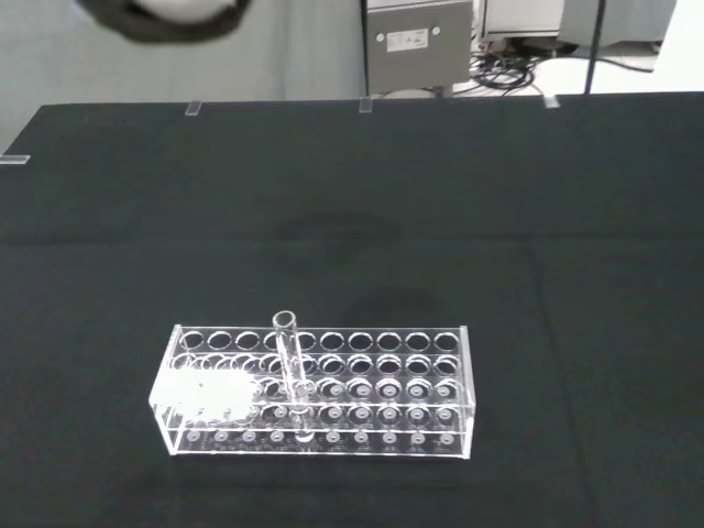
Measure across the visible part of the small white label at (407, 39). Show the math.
True span ≈ 13.4 cm
Opposite edges: (386, 42), (428, 38)
Span in the image = √((428 - 386)² + (42 - 38)²) = 42 px
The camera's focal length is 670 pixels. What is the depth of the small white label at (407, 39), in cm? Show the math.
Depth = focal length · true span / span in the image = 670 · 13.4 / 42 = 213.8 cm
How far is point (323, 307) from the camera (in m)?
0.690
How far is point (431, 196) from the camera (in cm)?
82.9
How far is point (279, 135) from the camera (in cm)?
94.9
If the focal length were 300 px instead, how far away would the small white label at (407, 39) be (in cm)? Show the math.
Depth = focal length · true span / span in the image = 300 · 13.4 / 42 = 95.7 cm
